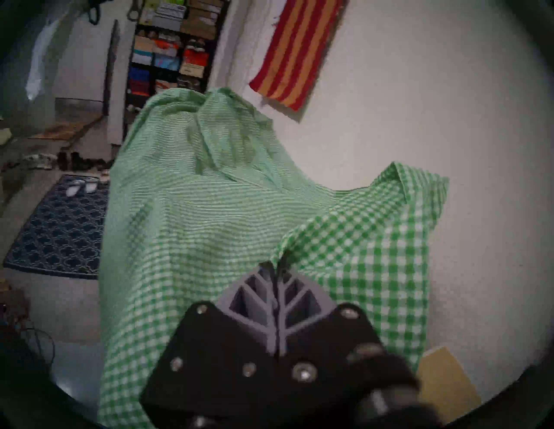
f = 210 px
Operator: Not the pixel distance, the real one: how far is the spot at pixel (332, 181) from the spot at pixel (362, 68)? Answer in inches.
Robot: 9.0
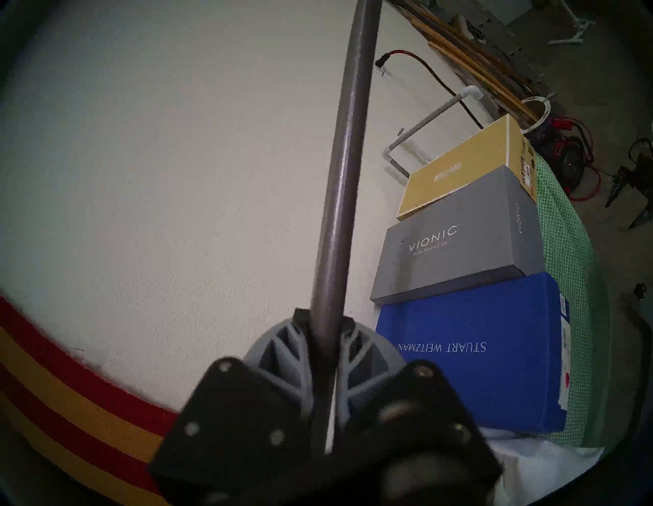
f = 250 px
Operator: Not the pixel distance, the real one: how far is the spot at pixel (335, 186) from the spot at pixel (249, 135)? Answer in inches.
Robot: 16.9
